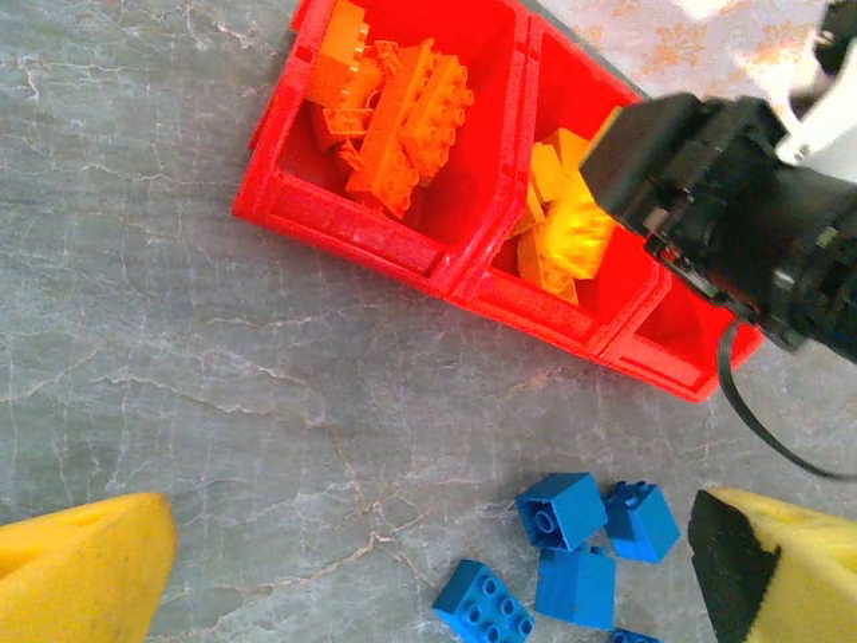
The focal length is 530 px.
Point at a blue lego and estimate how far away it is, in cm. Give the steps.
Position in the image: (576, 537)
Opposite edges: (525, 527), (599, 496)
Apparent span = sqrt((599 - 525)**2 + (527 - 496)**2) = 80 px
Physical span ~ 4.9 cm
Depth = focal length * physical span / apparent span = 530 * 4.9 / 80 = 32.5 cm
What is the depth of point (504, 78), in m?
0.298
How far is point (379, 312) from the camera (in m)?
0.304
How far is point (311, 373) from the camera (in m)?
0.273
